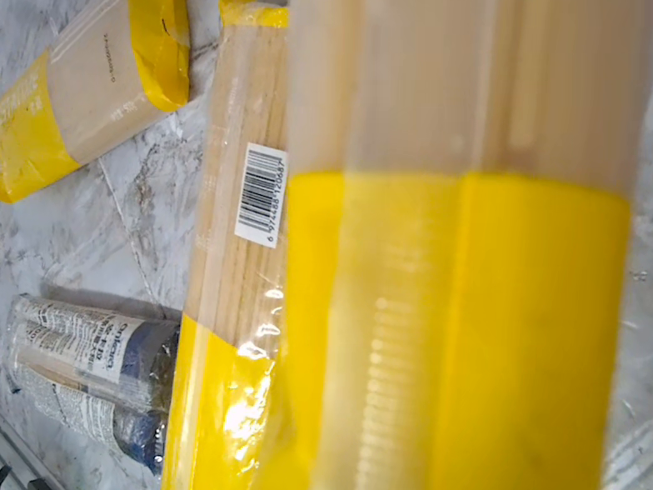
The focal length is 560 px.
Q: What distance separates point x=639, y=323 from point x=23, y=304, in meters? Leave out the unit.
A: 0.480
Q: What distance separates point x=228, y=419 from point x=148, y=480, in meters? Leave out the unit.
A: 0.153
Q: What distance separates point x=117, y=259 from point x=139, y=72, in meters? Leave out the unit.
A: 0.137
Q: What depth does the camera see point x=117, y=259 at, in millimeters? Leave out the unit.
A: 417
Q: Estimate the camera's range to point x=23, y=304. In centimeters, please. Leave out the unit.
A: 49.6
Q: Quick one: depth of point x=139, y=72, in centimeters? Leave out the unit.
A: 33.3
